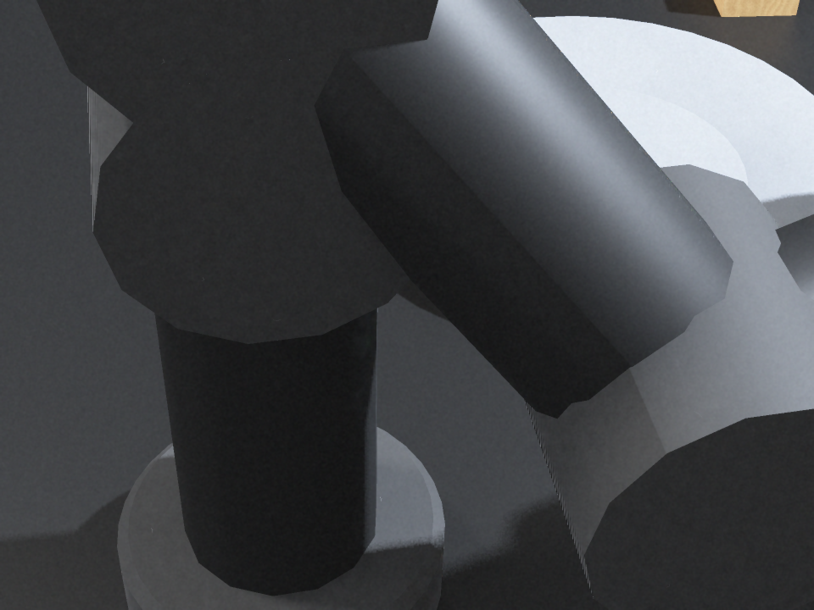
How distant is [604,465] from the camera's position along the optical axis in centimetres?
32.2

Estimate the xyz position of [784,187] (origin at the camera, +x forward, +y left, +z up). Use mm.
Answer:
(647, -174, 54)

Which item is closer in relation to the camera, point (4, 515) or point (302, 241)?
point (302, 241)

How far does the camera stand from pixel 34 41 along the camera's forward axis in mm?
744

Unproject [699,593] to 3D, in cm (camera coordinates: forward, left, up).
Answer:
(34.8, -7.3, -7.2)

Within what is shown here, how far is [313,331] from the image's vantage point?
13.82 inches

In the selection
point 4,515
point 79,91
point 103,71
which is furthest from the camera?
point 79,91

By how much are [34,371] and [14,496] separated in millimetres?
65

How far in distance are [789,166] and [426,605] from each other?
0.311 metres

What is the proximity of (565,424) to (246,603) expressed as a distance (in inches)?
5.85

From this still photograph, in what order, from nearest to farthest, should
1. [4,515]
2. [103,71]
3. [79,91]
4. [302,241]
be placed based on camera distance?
[103,71] → [302,241] → [4,515] → [79,91]

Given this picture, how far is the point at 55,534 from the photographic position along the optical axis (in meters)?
0.504

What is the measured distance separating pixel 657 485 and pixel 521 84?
0.095 metres

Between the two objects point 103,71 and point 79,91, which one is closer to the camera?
point 103,71

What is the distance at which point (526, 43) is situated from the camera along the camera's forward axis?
0.315 meters

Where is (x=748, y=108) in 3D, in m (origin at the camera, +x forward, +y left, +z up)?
(0.693, -0.168, 0.097)

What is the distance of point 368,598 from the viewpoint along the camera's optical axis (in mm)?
443

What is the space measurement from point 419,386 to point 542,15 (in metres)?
0.295

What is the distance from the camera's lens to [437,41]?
0.988 ft

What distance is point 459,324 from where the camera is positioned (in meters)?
0.345

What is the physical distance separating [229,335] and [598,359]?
0.091 metres

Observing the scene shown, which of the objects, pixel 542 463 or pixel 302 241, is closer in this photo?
pixel 302 241

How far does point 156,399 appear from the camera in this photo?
1.816 ft
